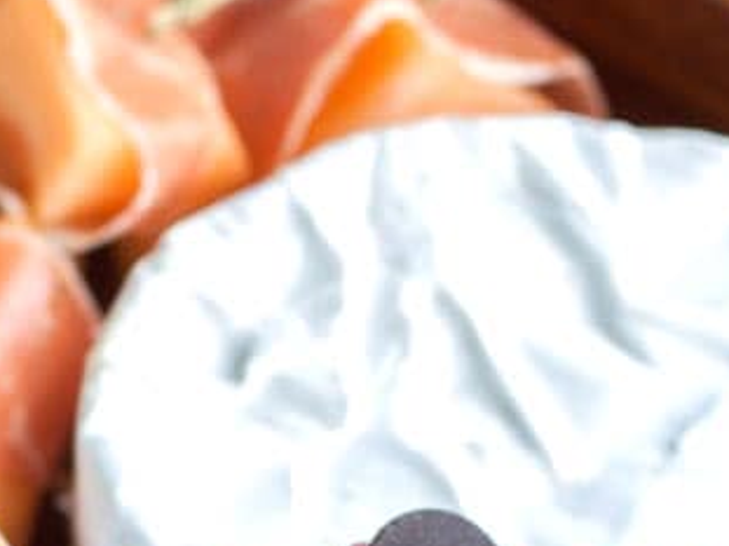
distance from camera to the cured ham slice near [383, 48] (cm) = 45
